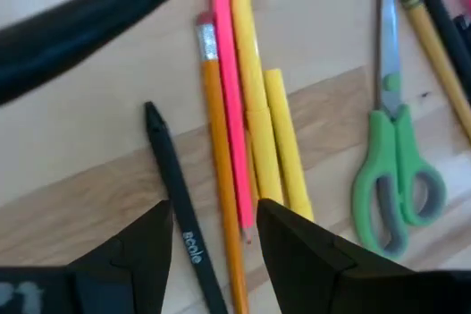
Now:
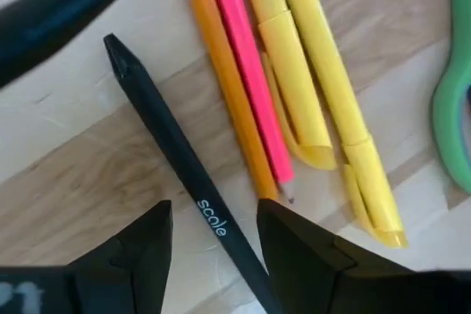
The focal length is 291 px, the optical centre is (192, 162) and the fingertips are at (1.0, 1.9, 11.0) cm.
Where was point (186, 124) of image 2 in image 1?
[183, 171]
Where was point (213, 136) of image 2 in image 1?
[200, 183]
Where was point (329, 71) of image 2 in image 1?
[288, 149]
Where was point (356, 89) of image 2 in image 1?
[303, 167]
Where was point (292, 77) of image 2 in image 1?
[263, 149]
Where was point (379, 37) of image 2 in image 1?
[322, 134]
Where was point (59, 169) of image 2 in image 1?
[76, 189]
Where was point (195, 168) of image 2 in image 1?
[185, 203]
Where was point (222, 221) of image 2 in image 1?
[200, 250]
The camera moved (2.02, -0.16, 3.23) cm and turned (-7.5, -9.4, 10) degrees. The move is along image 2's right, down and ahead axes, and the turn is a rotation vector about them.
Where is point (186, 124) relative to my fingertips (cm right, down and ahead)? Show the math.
In image 1: (183, 171)
Lens distortion: small
Without the rotation = (183, 171) rotated by (7.5, 9.4, -10) degrees = (229, 130)
Parallax in x = 229 - 186 = 43 px
Pixels from centre = 229 - 192 = 37 px
Depth = (focal length · move right - pixels from centre · move ahead) / parallax = (291 · 2.02 - 37 · 3.23) / 43 = (587.82 - 119.51) / 43 = 468.31 / 43 = 10.9 cm
Right of the camera = (x - centre x) · depth / focal length = (186 - 192) · 10.9 / 291 = -0.2 cm
Down from the camera = (y - centre y) · depth / focal length = (124 - 162) · 10.9 / 291 = -1.4 cm
Offset = (right, down, depth) - fingertips = (-0.2, -1.4, 10.9) - (1.0, 1.9, 11.0) = (-1.2, -3.3, -0.1) cm
Between the fingers? no
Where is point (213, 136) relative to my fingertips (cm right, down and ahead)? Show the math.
In image 1: (200, 183)
Lens distortion: small
Without the rotation = (200, 183) rotated by (7.5, 9.4, -10) degrees = (249, 139)
Parallax in x = 249 - 213 = 36 px
Pixels from centre = 249 - 192 = 57 px
Depth = (focal length · move right - pixels from centre · move ahead) / parallax = (291 · 2.02 - 57 · 3.23) / 36 = (587.82 - 184.11) / 36 = 403.71 / 36 = 11.2 cm
Right of the camera = (x - centre x) · depth / focal length = (213 - 192) · 11.2 / 291 = 0.8 cm
Down from the camera = (y - centre y) · depth / focal length = (136 - 162) · 11.2 / 291 = -1.0 cm
Offset = (right, down, depth) - fingertips = (0.8, -1.0, 11.2) - (1.0, 1.9, 11.0) = (-0.2, -2.9, 0.2) cm
Between the fingers? no
